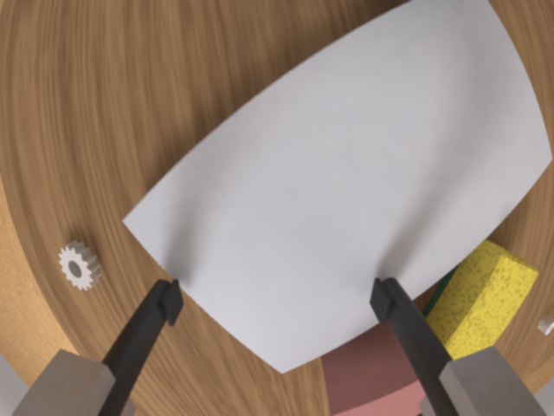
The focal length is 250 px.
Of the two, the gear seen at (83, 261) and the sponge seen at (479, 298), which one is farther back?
the gear
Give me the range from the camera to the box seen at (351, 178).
9.7 cm
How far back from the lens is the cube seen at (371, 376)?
11.0 cm
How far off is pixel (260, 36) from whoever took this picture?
10.0 cm
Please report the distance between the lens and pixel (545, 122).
10.3 cm
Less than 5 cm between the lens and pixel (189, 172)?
no
